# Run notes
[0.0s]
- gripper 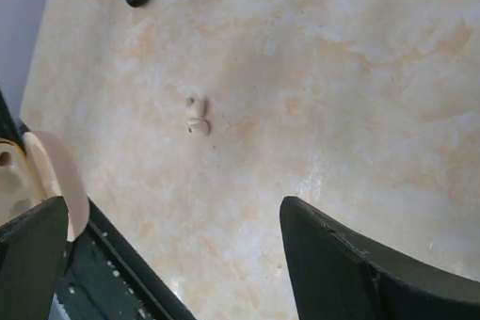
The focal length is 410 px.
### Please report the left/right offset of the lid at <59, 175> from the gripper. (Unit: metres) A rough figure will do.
0.05 m left

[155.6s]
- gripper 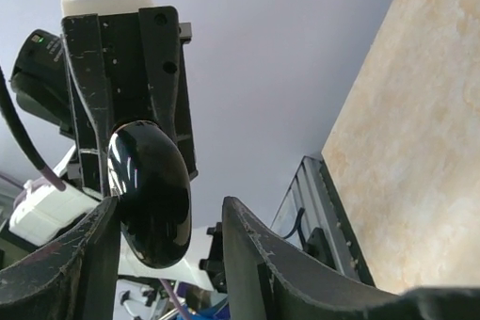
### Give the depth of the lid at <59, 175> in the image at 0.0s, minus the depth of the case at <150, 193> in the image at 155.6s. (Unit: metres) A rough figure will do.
0.03 m

